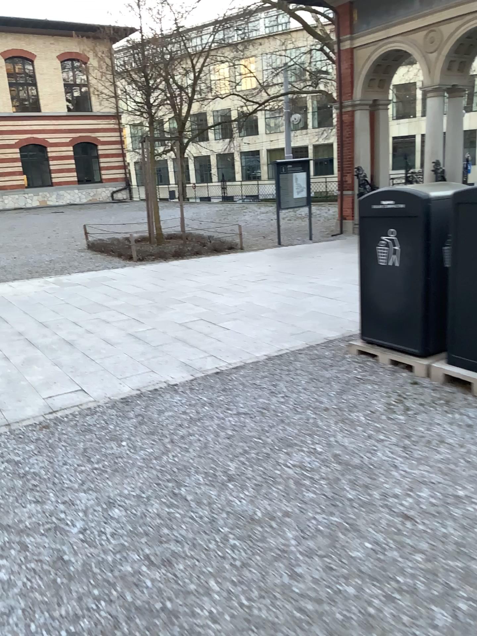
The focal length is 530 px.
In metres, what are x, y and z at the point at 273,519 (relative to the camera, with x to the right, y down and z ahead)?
(0.16, 0.95, 2.40)

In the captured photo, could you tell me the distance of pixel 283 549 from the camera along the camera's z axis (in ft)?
7.25

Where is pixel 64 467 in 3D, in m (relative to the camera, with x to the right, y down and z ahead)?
(-0.96, 0.87, 2.93)

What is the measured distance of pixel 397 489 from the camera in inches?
102

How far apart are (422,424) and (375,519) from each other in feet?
3.37

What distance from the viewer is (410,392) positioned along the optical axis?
3.69m

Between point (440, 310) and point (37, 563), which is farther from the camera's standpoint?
point (440, 310)

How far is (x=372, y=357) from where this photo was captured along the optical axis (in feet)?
14.5

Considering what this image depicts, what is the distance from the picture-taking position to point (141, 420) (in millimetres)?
3496

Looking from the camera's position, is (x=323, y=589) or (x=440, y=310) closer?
(x=323, y=589)

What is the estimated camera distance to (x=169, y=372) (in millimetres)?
4316

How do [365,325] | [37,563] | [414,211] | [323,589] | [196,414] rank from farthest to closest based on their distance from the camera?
1. [365,325]
2. [414,211]
3. [196,414]
4. [37,563]
5. [323,589]

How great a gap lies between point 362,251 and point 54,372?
275 centimetres

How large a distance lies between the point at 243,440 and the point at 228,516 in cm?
73

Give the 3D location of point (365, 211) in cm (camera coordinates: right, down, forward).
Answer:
(101, -79, 415)

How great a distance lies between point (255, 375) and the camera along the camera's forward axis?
4203 millimetres

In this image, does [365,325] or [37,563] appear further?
[365,325]

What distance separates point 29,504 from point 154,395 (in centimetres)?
142

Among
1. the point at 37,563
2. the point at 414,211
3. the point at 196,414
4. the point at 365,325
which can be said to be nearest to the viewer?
the point at 37,563

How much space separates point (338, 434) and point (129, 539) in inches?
54.8

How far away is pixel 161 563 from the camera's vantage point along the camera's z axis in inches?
84.7

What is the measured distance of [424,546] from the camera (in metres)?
2.19

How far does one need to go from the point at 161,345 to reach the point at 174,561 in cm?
294
